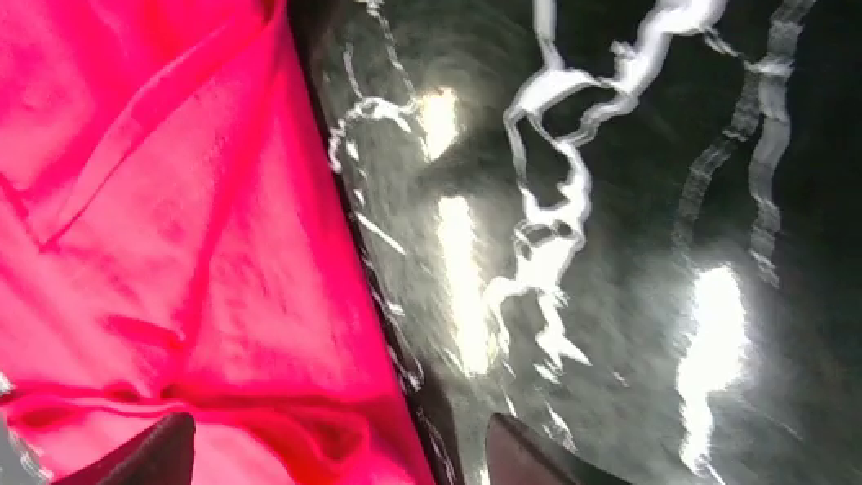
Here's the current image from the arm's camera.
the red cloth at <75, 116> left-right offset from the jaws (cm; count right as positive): -8.9
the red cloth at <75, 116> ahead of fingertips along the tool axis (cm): 11.6
